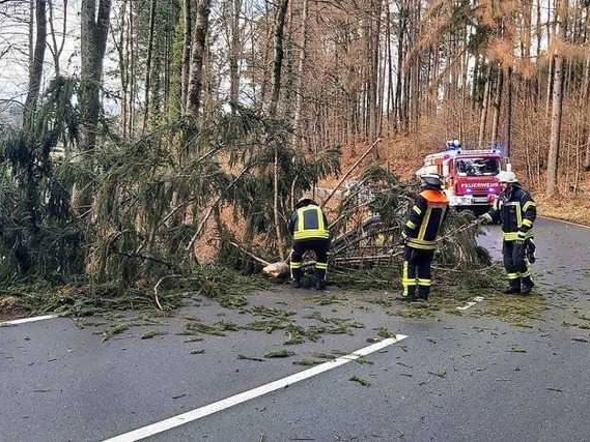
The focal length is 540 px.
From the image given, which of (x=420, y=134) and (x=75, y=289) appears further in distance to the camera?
(x=420, y=134)

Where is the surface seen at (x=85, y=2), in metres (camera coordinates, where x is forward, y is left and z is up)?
(11.34, 4.33, 4.53)

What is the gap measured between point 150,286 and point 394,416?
4.38 m

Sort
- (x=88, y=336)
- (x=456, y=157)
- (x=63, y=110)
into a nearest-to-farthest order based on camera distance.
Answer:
1. (x=88, y=336)
2. (x=63, y=110)
3. (x=456, y=157)

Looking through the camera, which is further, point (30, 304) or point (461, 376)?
point (30, 304)

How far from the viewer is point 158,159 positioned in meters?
8.55

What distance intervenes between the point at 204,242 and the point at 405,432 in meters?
6.65

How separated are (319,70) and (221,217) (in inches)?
607

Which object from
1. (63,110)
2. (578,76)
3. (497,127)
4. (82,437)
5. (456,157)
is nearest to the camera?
(82,437)

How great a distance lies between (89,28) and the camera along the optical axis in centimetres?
1102

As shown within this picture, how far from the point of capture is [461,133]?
3141 cm

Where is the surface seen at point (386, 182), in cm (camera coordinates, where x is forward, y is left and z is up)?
(952, -160, 67)

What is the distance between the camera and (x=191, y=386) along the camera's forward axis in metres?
4.31

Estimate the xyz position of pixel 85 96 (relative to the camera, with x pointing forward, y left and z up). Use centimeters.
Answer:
(808, 309, 183)

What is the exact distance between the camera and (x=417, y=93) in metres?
37.9

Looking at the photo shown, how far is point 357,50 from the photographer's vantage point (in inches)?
1109

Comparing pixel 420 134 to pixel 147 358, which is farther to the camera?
pixel 420 134

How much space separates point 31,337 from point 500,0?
2181 cm

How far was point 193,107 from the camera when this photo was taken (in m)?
10.9

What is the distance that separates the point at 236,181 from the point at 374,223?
245 cm

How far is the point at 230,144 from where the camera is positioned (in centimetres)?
921

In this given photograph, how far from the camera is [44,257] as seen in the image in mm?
7497

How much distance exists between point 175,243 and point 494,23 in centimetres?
1913
